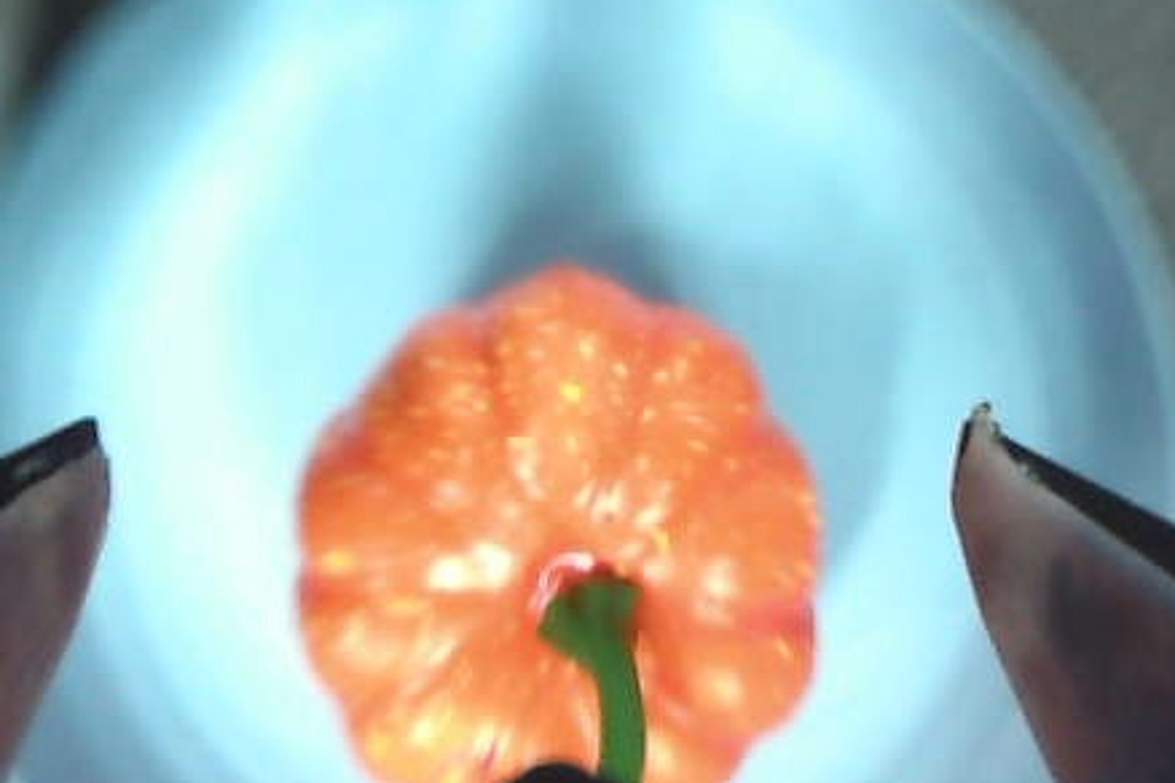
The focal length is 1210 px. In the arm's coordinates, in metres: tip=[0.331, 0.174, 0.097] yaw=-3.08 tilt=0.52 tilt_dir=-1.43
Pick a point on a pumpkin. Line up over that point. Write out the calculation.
Pumpkin: pixel (562, 548)
Where the gripper would land: (542, 442)
Gap right in the picture ~ 0.002 m
Gap up in the picture ~ -0.014 m
Picture right, in the arm's axes = (cos(yaw), sin(yaw)) = (cos(-3.08), sin(-3.08)) = (-0.998, -0.062)
Picture up, in the arm's axes = (-sin(yaw), cos(yaw)) = (0.062, -0.998)
Move = gap right * picture right + gap up * picture up = 0.002 * (-0.998, -0.062) + (-0.014) * (0.062, -0.998) = (-0.003, 0.014) m
Goal = tip + move = (0.331, 0.174) + (-0.003, 0.014) = (0.328, 0.188) m
Length of the move = sqrt((-0.003)**2 + 0.014**2) = 0.014 m
Lined up already (within 0.02 m)? 0.014 < 0.02, so yes
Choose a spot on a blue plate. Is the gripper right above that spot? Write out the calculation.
Blue plate: pixel (331, 116)
Where the gripper would land: (542, 442)
Gap right in the picture ~ -0.042 m
Gap up in the picture ~ 0.057 m
Picture right, in the arm's axes = (cos(yaw), sin(yaw)) = (cos(-3.08), sin(-3.08)) = (-0.998, -0.062)
Picture up, in the arm's axes = (-sin(yaw), cos(yaw)) = (0.062, -0.998)
Move = gap right * picture right + gap up * picture up = -0.042 * (-0.998, -0.062) + 0.057 * (0.062, -0.998) = (0.045, -0.054) m
Goal = tip + move = (0.331, 0.174) + (0.045, -0.054) = (0.376, 0.120) m
Length of the move = sqrt(0.045**2 + (-0.054)**2) = 0.070 m
Lined up (within 0.02 m)? 0.070 >= 0.02, so no
